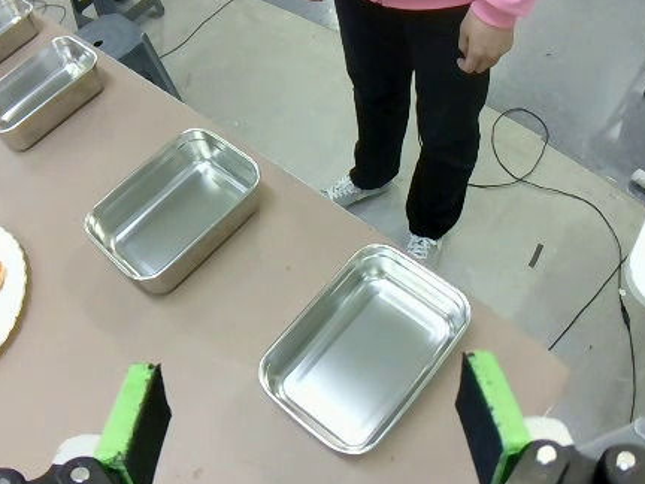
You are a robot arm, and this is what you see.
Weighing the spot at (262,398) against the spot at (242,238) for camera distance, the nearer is the spot at (262,398).
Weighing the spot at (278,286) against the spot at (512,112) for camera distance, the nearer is the spot at (278,286).
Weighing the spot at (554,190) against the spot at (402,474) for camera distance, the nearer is the spot at (402,474).
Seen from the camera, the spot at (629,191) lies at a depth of 1.652 m.
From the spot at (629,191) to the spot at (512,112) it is 0.512 m.
